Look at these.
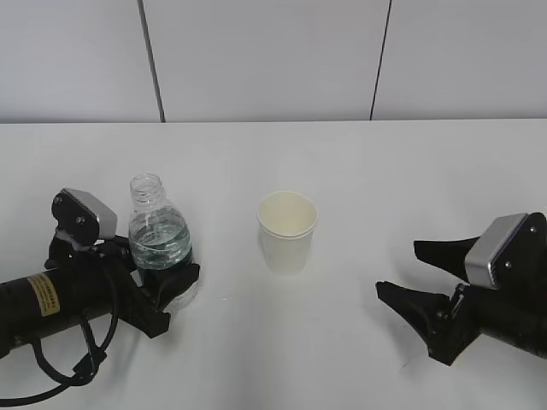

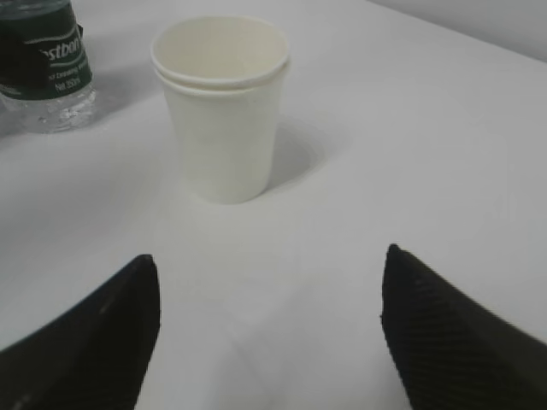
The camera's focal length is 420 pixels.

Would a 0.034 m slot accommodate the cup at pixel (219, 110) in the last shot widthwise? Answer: no
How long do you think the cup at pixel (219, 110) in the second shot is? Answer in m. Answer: about 0.105 m
